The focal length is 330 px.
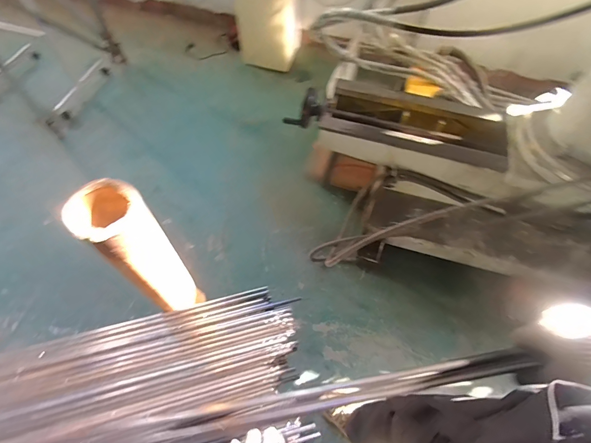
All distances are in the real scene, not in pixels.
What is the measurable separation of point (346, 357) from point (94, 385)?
92.6cm

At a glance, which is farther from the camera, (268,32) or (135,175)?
(268,32)

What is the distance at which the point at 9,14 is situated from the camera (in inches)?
70.65

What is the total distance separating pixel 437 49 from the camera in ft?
4.816

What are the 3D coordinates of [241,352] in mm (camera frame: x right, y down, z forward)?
(-118, 285, 726)

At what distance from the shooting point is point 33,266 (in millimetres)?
1530

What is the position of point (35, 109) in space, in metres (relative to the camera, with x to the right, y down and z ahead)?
(-1.490, -0.638, 1.902)

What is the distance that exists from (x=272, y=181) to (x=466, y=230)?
886 millimetres

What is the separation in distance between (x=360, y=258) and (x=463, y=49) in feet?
5.091

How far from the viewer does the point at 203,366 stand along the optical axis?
0.711 metres

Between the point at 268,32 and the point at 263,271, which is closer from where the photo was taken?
the point at 263,271

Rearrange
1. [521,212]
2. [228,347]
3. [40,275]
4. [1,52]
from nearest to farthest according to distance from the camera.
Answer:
[228,347], [521,212], [40,275], [1,52]

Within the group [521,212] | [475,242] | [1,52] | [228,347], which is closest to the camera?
[228,347]

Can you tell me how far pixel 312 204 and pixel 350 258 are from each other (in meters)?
0.317

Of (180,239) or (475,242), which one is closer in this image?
(475,242)

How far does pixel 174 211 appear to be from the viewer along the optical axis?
1.641 m

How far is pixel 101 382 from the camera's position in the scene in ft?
2.220

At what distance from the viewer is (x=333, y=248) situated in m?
1.294

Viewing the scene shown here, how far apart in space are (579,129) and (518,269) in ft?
2.053

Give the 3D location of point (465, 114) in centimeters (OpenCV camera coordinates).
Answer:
(60.2, -38.2, 118.5)

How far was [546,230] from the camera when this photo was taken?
4.041ft

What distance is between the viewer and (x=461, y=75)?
1474 millimetres

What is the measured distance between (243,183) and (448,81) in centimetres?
101.6
